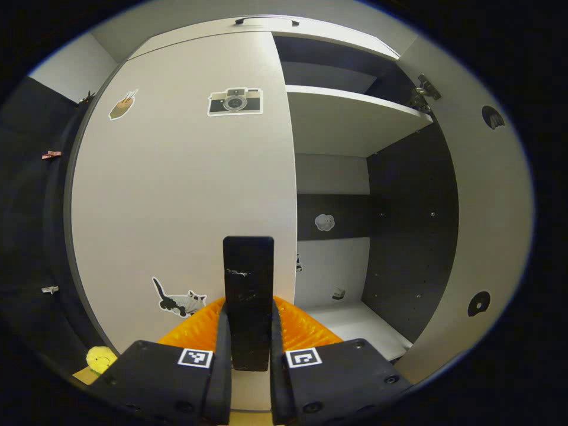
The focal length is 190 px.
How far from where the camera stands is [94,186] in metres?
0.126

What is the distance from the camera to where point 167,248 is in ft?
0.452

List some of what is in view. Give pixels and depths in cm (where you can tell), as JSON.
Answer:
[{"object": "black handle", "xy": [239, 21]}, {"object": "small yellow toy", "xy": [100, 357]}, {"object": "white shelf", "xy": [349, 119], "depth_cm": 26.5}]

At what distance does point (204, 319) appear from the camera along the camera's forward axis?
9.4 centimetres

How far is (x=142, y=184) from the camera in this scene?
135 millimetres

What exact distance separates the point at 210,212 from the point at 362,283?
20.48 inches

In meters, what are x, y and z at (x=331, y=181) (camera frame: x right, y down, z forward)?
(0.123, -0.092, 0.481)

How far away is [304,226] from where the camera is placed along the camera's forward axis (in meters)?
0.480

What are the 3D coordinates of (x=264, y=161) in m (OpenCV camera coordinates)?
(-0.014, -0.046, 0.148)

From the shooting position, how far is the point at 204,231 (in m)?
0.142

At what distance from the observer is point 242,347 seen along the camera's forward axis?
10.6 cm

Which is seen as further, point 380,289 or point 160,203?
point 380,289

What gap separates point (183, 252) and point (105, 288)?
0.128 meters

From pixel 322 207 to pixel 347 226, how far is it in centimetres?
8.9

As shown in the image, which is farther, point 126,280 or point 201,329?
point 126,280

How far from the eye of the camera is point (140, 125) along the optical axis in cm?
13.5

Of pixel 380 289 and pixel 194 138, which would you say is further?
pixel 380 289

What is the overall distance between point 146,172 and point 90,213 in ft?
0.305
